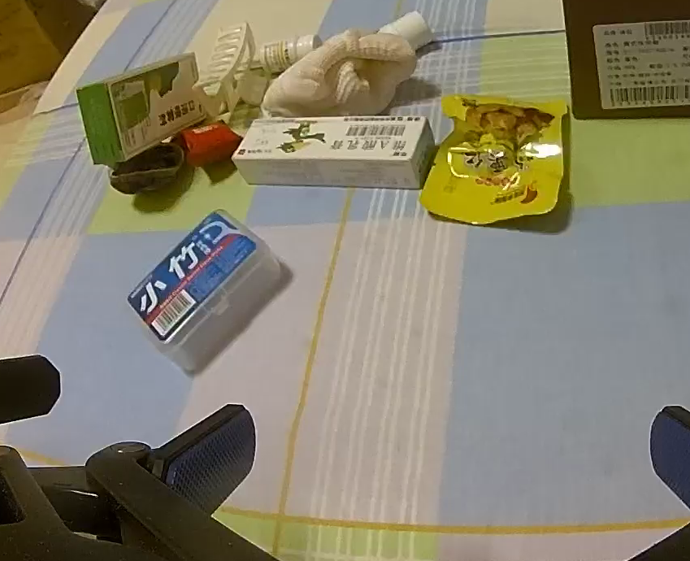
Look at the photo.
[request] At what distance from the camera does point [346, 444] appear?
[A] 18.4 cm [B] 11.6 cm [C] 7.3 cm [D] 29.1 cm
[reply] [D] 29.1 cm
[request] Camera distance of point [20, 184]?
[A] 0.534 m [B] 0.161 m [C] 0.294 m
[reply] [A] 0.534 m
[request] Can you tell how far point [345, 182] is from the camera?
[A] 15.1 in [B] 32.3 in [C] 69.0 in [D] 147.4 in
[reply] [A] 15.1 in
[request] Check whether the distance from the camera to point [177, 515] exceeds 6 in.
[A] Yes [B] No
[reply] [B] No
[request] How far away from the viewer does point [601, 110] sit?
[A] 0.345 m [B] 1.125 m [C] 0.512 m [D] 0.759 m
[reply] [A] 0.345 m
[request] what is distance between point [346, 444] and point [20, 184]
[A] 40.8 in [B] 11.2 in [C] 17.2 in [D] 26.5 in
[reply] [C] 17.2 in
